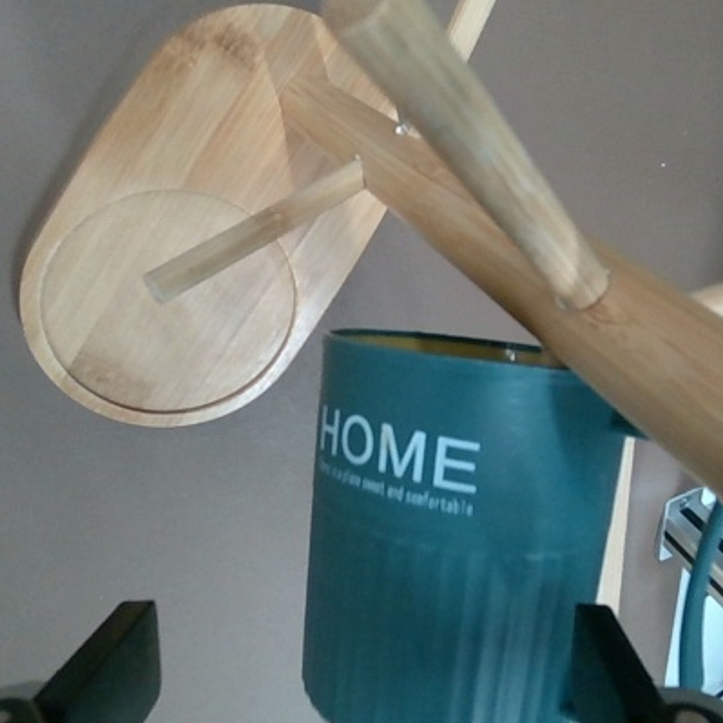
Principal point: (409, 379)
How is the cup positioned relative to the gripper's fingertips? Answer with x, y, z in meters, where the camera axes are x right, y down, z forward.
(0.019, -0.022, -0.012)

